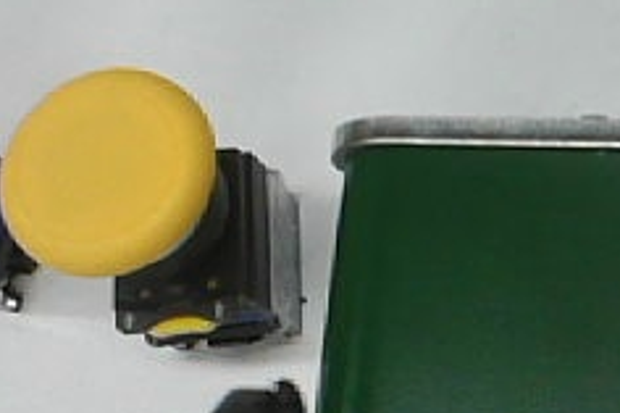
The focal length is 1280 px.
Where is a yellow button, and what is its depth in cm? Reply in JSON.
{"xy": [106, 180], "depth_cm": 22.5}
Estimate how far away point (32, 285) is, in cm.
30.2
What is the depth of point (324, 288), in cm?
29.2
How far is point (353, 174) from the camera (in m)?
0.23
